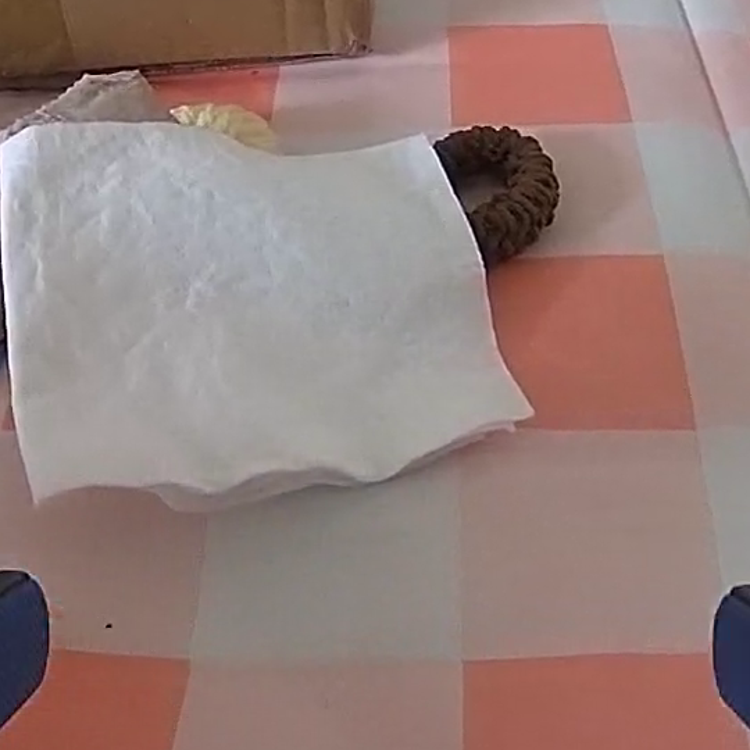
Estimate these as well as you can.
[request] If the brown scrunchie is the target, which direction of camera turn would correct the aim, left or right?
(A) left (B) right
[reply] (B) right
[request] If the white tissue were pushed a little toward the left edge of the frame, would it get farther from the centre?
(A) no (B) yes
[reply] (B) yes
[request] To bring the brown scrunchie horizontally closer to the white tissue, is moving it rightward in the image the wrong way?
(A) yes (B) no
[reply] (A) yes
